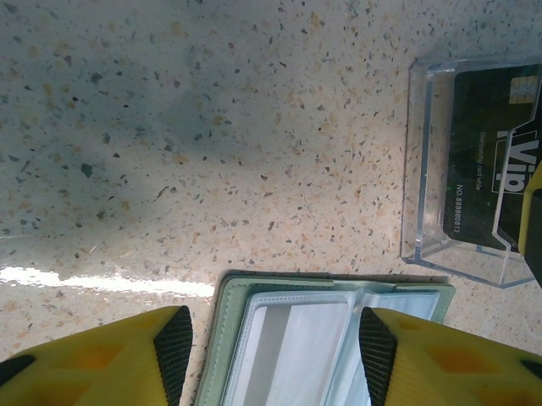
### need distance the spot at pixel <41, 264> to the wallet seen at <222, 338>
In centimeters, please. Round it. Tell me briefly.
Approximately 8 centimeters.

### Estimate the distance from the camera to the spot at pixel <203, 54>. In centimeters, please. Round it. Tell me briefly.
It's 11 centimeters away.

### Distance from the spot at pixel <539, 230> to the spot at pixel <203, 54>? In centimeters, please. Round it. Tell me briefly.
It comes to 14 centimeters.

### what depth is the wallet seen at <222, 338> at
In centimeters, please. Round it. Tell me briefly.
Its depth is about 14 centimeters.

